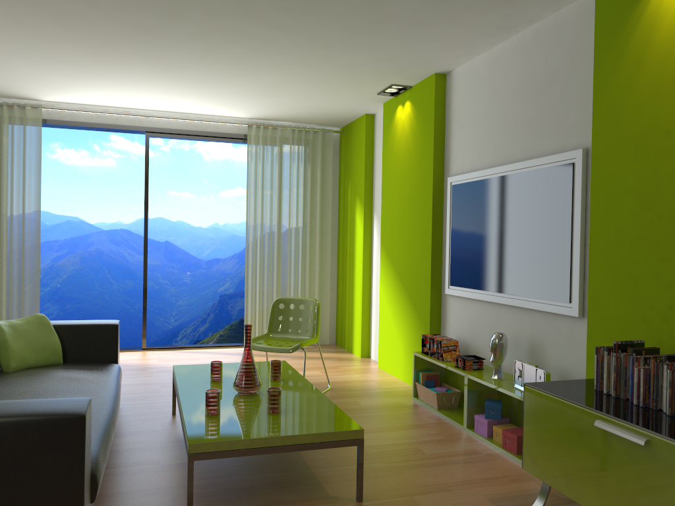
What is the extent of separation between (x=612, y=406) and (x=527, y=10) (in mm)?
2346

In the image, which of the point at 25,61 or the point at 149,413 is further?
the point at 25,61

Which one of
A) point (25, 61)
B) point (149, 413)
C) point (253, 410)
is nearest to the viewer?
point (253, 410)

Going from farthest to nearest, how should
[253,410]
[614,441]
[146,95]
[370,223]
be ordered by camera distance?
[370,223] > [146,95] > [253,410] > [614,441]

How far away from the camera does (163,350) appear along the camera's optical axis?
6.52m

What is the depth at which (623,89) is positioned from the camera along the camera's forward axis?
113 inches

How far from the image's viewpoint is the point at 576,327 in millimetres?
3298

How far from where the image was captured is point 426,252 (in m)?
4.87

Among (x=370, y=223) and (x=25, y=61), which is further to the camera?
(x=370, y=223)

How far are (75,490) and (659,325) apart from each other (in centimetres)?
248

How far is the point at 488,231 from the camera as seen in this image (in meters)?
4.10

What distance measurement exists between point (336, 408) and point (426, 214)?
222 centimetres

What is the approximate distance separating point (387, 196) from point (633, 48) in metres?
3.05

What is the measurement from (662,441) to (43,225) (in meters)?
11.8

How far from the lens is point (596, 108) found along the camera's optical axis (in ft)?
9.94

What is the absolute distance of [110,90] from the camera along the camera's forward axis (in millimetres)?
5523

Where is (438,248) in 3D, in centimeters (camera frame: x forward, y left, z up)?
(480, -83, 4)

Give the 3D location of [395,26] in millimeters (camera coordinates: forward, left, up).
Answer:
(3767, -376, 1463)

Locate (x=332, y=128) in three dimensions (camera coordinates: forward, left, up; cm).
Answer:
(711, 6, 151)

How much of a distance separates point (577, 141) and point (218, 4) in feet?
7.35

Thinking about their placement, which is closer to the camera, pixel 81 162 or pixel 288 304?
pixel 288 304

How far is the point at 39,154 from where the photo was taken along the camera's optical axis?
19.7 ft

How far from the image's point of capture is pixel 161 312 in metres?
12.5
